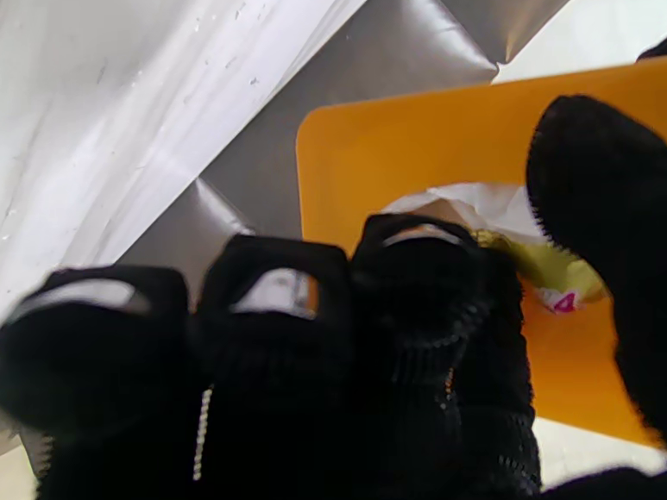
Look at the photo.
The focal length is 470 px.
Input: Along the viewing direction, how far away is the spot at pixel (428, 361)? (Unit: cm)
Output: around 6.4cm
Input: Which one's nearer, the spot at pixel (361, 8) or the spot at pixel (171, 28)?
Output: the spot at pixel (171, 28)
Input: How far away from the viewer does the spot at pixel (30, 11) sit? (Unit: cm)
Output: around 19.1cm
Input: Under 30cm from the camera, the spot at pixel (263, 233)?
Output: no
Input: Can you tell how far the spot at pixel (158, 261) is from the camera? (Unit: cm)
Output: around 64.0cm
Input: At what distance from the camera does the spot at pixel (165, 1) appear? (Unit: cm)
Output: around 25.8cm
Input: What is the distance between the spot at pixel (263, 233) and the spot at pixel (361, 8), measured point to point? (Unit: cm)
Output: around 32.6cm
